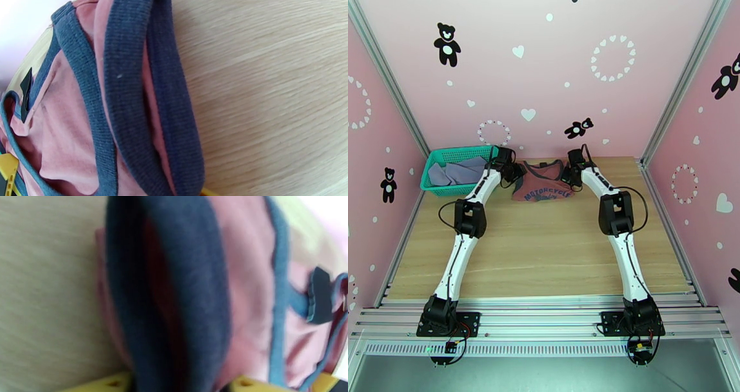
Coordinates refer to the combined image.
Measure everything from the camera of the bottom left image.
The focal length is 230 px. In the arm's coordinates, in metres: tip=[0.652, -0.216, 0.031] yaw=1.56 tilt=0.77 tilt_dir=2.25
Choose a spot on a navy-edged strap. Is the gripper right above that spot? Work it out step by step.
Navy-edged strap: pixel (174, 277)
Spot straight below the gripper: (162, 369)
Offset right in the image ≈ -0.025 m (measured parallel to the ground, though from here the point appears right of the landing spot)
Offset up in the image ≈ 0.047 m
Image right, in the arm's axes = (cos(yaw), sin(yaw)) = (cos(1.56), sin(1.56)) = (0.011, 1.000)
Image up, in the arm's axes = (-sin(yaw), cos(yaw)) = (-1.000, 0.011)
Move = offset right * image right + offset up * image up = -0.025 * (0.011, 1.000) + 0.047 * (-1.000, 0.011) = (-0.047, -0.024) m
New position = tip + move = (0.652, -0.216) + (-0.047, -0.024) = (0.605, -0.240) m
Distance to move = sqrt((-0.047)^2 + (-0.024)^2) = 0.053 m
Lined up (within 0.02 m)? 0.053 >= 0.02, so no
